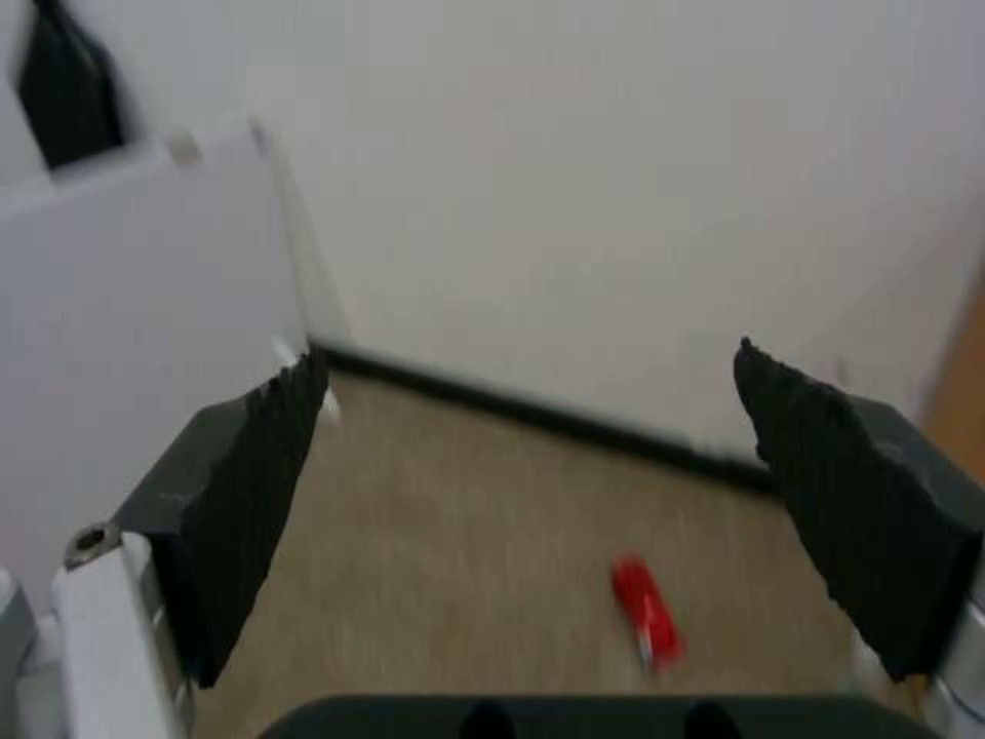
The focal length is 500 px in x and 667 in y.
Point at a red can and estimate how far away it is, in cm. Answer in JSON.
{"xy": [646, 614], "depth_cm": 65.5}
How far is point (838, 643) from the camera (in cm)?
66.7
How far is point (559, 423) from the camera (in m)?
0.90
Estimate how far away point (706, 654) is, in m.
0.66
